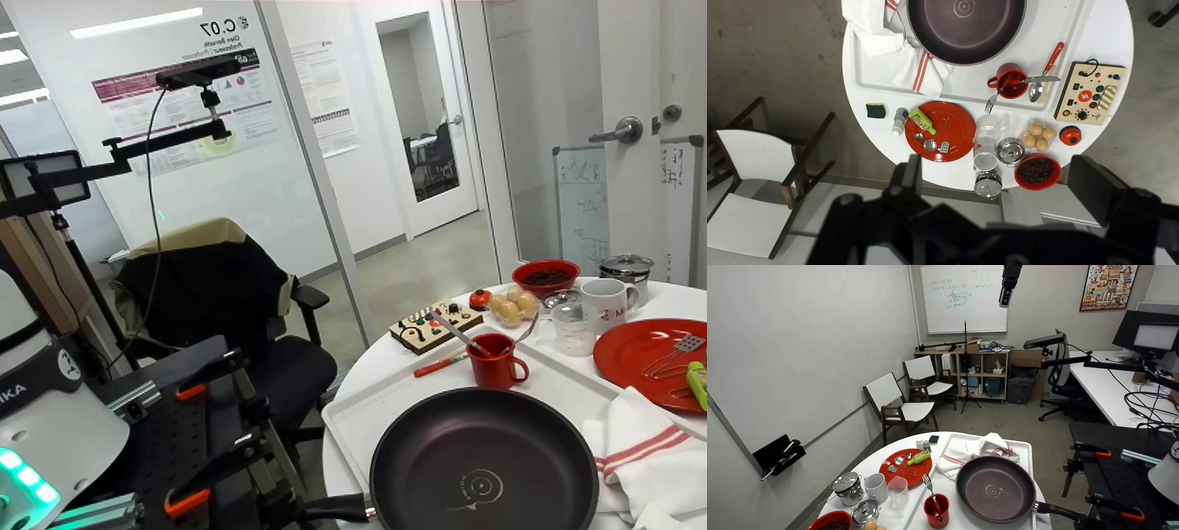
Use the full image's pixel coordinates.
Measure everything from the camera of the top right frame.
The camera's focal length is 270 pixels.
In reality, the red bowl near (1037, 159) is 6.2 in wide.
